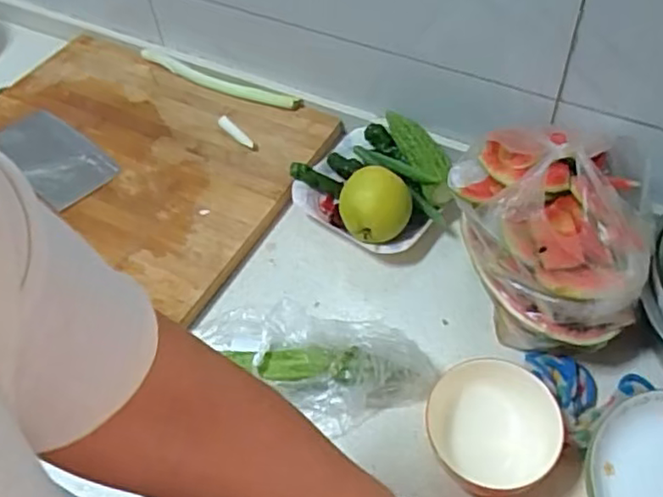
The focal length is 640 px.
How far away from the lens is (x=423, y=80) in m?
0.845

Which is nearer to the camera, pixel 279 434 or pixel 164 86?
pixel 279 434

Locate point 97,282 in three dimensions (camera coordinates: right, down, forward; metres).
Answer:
(-0.101, 0.014, 0.285)

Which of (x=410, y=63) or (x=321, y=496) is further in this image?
(x=410, y=63)

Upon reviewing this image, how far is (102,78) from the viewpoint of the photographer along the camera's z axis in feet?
3.176

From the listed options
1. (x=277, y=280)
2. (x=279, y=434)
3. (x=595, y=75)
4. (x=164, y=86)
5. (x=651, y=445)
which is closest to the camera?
(x=279, y=434)

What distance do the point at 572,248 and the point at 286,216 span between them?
35.3 cm

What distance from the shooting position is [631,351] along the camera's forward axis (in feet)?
2.206

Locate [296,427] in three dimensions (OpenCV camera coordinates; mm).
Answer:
(-20, 106, 389)

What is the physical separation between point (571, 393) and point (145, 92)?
69.3 centimetres

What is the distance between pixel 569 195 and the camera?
1.953 feet

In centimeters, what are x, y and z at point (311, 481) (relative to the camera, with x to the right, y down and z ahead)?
(-1.1, 13.4, 38.1)

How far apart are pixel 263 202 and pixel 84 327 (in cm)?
52.5

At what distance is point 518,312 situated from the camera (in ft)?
2.033

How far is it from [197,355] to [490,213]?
0.332 meters

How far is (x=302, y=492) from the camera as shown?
0.377m

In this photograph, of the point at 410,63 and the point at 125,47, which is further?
the point at 125,47

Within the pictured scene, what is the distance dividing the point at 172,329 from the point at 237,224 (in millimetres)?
439

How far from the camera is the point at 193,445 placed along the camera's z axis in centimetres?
33.7

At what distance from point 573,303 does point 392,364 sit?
0.179 metres

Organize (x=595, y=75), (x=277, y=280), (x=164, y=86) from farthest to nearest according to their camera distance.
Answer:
(x=164, y=86), (x=277, y=280), (x=595, y=75)

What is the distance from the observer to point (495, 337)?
67.7 centimetres

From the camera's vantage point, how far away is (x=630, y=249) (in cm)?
58.2
